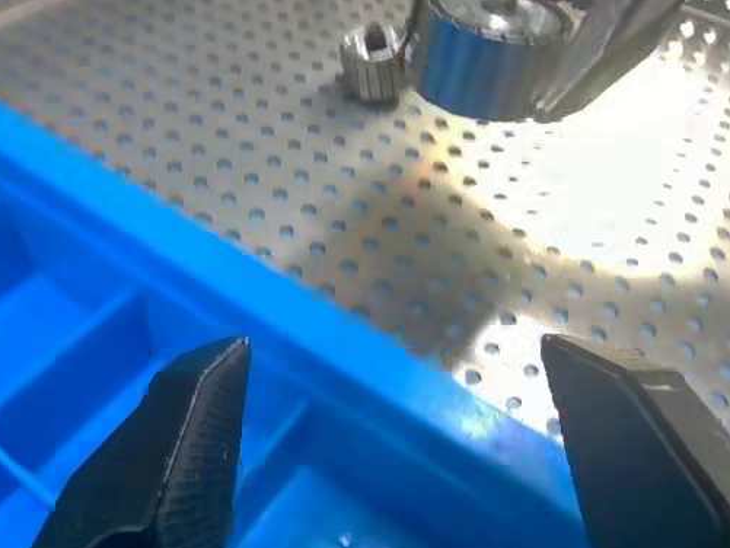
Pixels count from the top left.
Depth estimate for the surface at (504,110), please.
5.6 inches

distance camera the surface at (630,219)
9.7 inches

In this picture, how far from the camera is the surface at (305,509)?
5.7 inches

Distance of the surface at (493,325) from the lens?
8.0 inches

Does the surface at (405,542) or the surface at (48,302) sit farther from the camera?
the surface at (48,302)

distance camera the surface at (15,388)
5.0 inches

